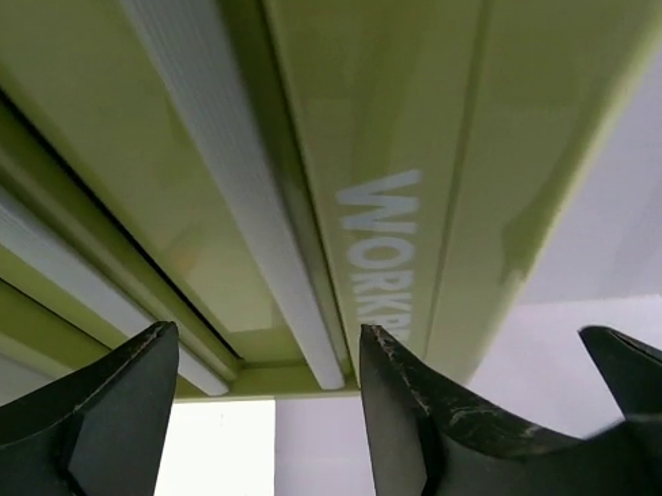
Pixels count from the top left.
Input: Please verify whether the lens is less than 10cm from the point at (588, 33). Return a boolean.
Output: True
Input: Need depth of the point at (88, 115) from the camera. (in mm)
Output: 110mm, roughly.
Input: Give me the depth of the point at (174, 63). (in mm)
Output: 83mm from the camera.
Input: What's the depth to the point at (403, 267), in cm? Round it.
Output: 15cm.
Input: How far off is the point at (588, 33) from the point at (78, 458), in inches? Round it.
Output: About 4in, straight-line.
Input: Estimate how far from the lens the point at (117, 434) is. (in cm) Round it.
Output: That's 9cm.
